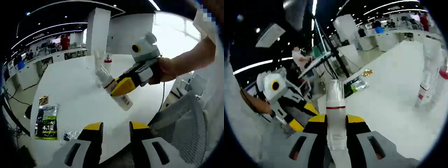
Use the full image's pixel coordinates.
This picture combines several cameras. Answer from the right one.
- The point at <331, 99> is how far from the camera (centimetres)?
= 10.4
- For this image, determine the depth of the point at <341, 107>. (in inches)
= 4.0
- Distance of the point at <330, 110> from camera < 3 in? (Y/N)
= N
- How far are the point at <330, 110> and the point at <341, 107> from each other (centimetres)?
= 1.8
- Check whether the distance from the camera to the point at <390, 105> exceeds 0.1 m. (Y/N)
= Y
